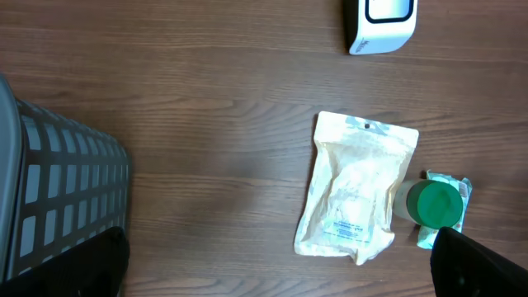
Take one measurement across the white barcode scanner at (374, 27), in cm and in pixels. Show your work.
Actual size ~ 10.1 cm
Edge pixels: (345, 27), (414, 27)
Size in the image = 414 - 345 = 69 px
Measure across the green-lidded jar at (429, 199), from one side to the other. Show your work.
Actual size ~ 6.1 cm
Edge pixels: (423, 224), (435, 181)
Size in the image = sqrt((435 - 423)**2 + (224 - 181)**2) = 45 px
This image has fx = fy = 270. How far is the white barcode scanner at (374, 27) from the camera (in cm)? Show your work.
Depth = focal length * actual size / size in the image = 270 * 10.1 / 69 = 39.5 cm
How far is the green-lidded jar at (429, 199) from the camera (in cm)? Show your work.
Depth = focal length * actual size / size in the image = 270 * 6.1 / 45 = 36.6 cm
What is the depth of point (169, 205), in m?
0.419
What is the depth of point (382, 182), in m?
0.414
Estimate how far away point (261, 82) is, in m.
0.436
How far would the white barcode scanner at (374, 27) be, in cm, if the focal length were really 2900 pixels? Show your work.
Depth = focal length * actual size / size in the image = 2900 * 10.1 / 69 = 424.5 cm
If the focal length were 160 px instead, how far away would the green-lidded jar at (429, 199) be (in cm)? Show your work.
Depth = focal length * actual size / size in the image = 160 * 6.1 / 45 = 21.7 cm
